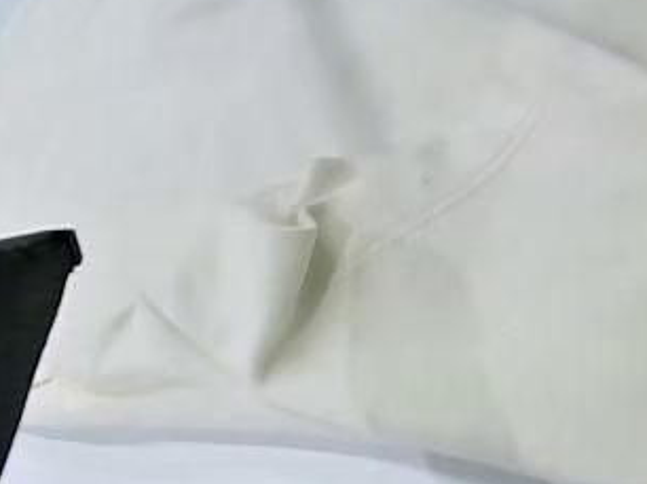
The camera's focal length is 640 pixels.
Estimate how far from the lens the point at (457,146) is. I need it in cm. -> roughly 16.2cm
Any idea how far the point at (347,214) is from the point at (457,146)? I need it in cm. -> roughly 3.5cm
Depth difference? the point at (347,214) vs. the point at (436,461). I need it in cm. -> roughly 3.9cm
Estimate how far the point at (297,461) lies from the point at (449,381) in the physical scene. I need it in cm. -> roughly 4.7cm
